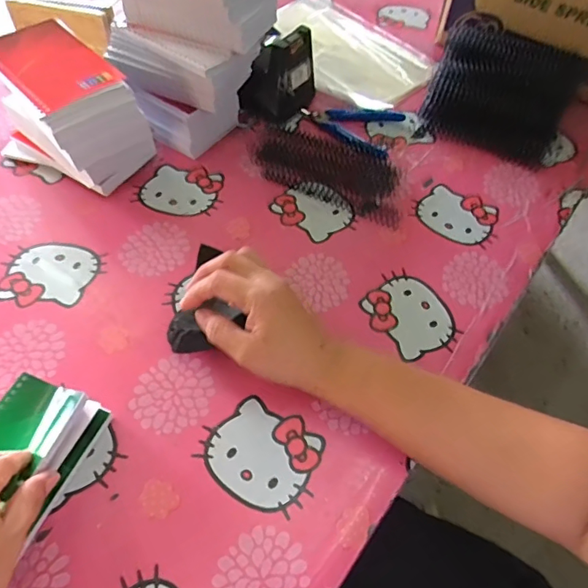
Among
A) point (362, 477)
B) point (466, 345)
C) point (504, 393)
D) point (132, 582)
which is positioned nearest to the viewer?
point (132, 582)

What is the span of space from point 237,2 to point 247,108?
0.518 feet

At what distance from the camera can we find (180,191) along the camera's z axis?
0.523 metres

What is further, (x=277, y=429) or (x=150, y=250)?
(x=150, y=250)

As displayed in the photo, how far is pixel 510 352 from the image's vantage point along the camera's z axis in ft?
4.590

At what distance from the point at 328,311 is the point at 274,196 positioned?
0.151 metres

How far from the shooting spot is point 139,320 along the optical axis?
42.9 cm

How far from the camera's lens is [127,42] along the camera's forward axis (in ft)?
1.632

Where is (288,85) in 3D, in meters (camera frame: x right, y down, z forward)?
(-0.006, -0.238, 0.558)

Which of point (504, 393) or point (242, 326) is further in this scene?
point (504, 393)

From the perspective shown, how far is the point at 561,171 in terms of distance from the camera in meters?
0.564

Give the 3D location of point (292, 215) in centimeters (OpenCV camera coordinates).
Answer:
(-0.2, -8.2, 50.9)

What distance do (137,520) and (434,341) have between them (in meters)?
0.277

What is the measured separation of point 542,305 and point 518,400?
0.972ft

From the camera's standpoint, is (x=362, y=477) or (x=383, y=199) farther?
(x=383, y=199)

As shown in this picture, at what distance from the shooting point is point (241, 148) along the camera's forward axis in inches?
21.95

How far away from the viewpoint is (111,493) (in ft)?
1.149

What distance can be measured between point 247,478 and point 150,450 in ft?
0.250

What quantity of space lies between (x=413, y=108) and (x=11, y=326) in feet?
1.657

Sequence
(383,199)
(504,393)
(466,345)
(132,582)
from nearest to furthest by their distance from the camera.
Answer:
1. (132,582)
2. (466,345)
3. (383,199)
4. (504,393)

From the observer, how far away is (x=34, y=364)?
1.323ft

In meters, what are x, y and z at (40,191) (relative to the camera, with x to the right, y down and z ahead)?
(-0.266, -0.107, 0.513)

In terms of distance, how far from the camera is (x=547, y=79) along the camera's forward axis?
1.860ft
